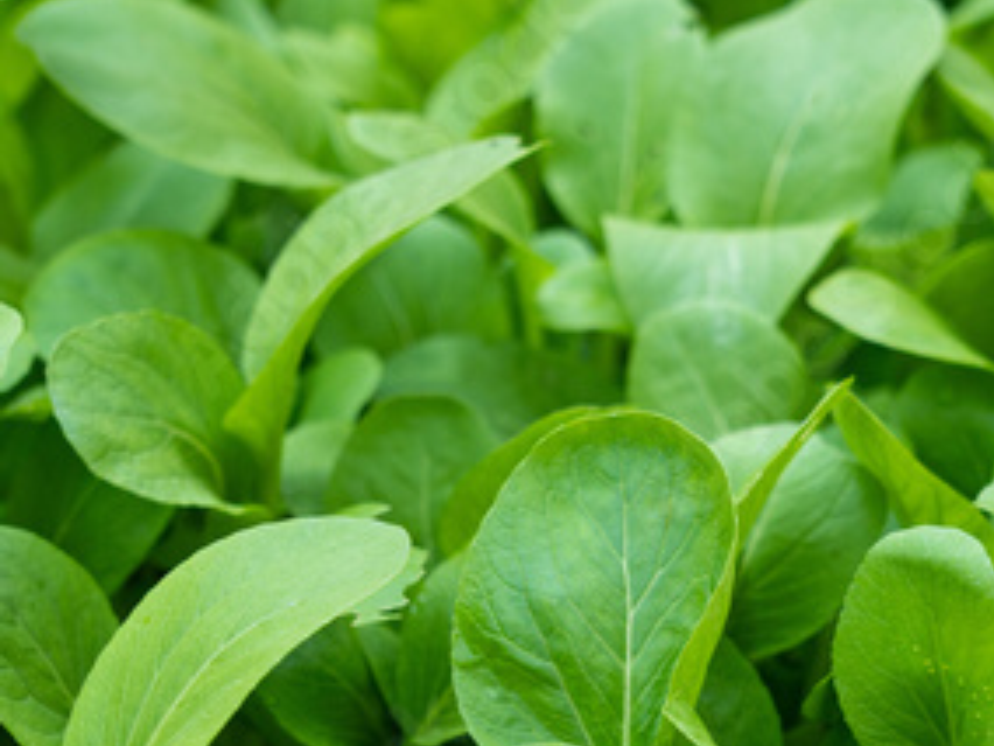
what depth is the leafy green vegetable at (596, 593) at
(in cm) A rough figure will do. 64 centimetres
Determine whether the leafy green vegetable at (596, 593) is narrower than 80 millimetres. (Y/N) Y
